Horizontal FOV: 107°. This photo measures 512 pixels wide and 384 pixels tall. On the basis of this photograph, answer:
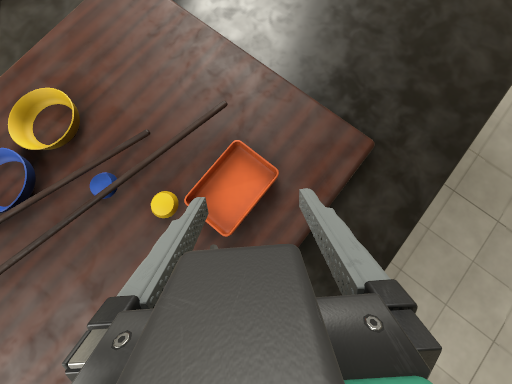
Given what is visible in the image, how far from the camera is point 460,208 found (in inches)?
45.94

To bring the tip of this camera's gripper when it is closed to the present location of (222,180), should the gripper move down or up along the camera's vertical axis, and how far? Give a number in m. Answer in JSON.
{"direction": "up", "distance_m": 0.027}

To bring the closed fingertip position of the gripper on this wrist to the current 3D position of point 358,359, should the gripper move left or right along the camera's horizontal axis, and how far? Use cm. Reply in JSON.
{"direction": "right", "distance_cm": 2.6}

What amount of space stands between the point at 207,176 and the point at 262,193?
0.300 feet

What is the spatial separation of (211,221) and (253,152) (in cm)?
12.6

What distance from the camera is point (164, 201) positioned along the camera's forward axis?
30.0cm

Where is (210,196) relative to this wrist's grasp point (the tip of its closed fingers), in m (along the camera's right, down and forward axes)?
(-0.071, -0.001, 0.139)

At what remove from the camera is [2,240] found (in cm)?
30.6

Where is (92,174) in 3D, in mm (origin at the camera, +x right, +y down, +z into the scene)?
(-274, -29, 320)

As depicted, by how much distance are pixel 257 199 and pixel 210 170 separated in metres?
0.086

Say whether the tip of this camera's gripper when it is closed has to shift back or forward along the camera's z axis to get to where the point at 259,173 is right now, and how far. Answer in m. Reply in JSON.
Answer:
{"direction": "forward", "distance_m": 0.144}

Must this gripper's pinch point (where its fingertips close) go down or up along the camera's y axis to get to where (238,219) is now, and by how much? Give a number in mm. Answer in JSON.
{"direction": "down", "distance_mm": 35}

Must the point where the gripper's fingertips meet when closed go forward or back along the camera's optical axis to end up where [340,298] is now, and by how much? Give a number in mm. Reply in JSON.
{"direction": "back", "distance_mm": 111}

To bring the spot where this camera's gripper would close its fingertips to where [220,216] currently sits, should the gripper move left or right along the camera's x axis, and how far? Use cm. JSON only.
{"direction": "left", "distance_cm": 5.4}

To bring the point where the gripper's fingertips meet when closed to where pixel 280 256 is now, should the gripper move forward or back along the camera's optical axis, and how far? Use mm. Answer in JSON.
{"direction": "back", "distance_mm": 123}

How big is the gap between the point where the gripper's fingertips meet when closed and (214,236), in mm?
159

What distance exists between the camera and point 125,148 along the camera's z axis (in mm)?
302

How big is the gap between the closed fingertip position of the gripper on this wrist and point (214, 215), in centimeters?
15.1

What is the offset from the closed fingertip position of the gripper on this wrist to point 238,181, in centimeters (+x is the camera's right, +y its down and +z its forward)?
(-2.6, -2.5, 14.2)

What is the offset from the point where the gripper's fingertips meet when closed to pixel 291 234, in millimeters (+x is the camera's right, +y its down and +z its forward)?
(58, 58, 131)
